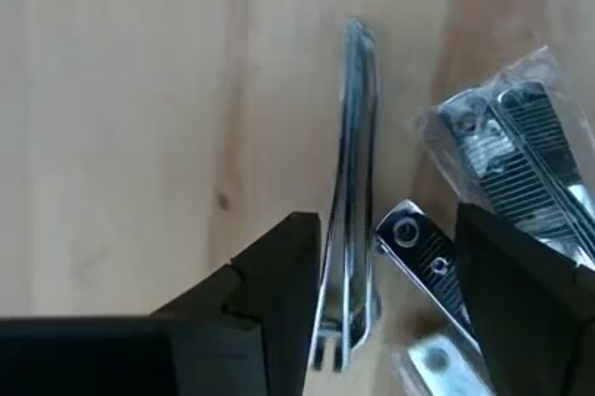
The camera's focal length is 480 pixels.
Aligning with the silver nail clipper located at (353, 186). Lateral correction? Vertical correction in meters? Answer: 0.008 to the left; 0.008 up
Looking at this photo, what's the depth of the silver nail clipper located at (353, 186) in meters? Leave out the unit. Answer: 0.109
